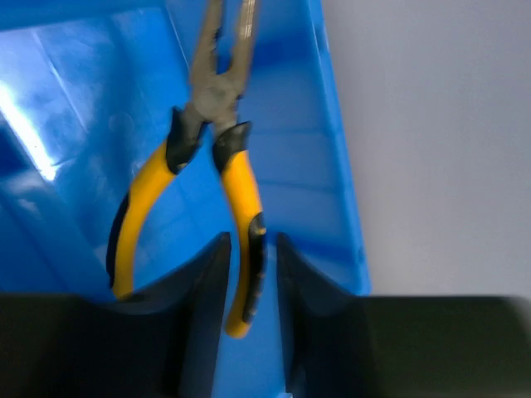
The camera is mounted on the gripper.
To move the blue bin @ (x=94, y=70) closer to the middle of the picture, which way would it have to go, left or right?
right
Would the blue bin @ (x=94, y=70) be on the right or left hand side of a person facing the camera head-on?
right
